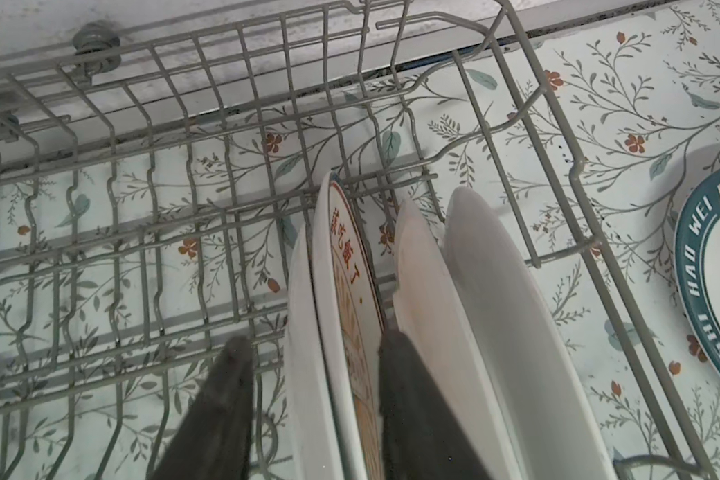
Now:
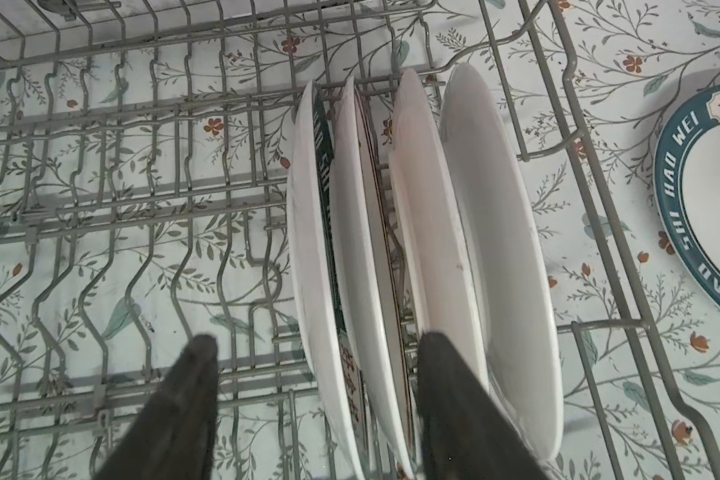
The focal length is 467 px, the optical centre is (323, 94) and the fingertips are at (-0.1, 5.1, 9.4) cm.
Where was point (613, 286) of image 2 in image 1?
[652, 411]
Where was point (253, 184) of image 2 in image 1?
[236, 318]
